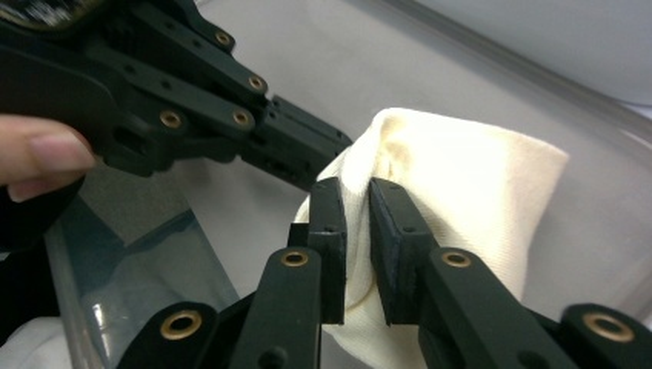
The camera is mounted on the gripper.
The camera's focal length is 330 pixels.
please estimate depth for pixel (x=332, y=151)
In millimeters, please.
117 millimeters
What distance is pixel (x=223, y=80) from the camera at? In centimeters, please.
11.6 centimeters
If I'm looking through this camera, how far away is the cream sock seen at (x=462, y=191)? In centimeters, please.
9.3 centimeters
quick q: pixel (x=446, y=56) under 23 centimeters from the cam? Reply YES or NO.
YES
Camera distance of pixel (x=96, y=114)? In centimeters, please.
8.6 centimeters
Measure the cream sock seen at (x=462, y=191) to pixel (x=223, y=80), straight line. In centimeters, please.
8.6 centimeters
